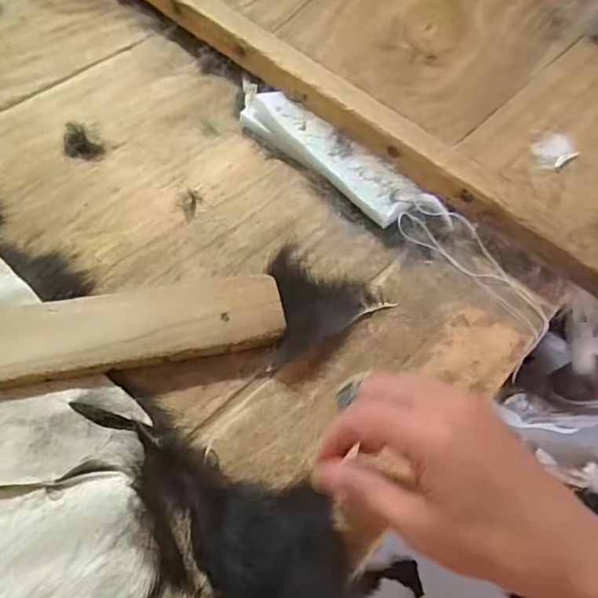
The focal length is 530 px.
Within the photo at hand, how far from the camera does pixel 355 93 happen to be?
0.41m

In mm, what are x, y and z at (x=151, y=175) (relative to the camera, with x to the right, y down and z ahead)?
(-110, -92, 397)

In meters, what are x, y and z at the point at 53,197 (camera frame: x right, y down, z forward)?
(-0.175, -0.073, 0.379)

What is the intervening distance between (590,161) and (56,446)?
39.8 centimetres

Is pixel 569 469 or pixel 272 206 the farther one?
pixel 569 469

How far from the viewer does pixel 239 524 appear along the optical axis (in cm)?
26.3

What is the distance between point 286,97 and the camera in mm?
419

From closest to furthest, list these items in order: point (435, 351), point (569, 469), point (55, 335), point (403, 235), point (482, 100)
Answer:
point (55, 335) → point (435, 351) → point (403, 235) → point (482, 100) → point (569, 469)

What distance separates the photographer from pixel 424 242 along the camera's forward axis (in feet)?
1.25

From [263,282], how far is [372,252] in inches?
3.58

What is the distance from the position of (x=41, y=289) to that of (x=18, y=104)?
0.662 ft

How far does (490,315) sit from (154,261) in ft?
0.76

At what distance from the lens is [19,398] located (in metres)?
0.29

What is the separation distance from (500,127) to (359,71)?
11.8 cm

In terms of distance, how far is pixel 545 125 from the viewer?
404 millimetres

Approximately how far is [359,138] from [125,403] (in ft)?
0.83

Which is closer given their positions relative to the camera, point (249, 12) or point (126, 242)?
point (126, 242)

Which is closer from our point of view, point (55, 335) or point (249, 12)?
point (55, 335)

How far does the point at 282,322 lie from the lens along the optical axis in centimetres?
32.6

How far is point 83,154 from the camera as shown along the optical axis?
401mm

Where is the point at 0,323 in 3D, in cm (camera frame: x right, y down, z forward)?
(-16.8, 1.4, 30.0)

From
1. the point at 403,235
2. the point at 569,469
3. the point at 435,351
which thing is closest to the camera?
the point at 435,351

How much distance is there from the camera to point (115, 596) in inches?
9.83
